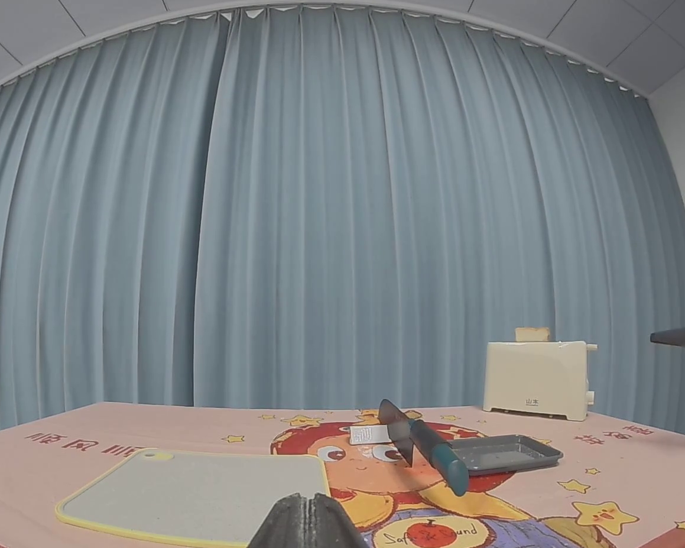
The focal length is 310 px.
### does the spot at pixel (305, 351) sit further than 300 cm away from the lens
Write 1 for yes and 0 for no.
0

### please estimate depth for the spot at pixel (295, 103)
about 55.0 in

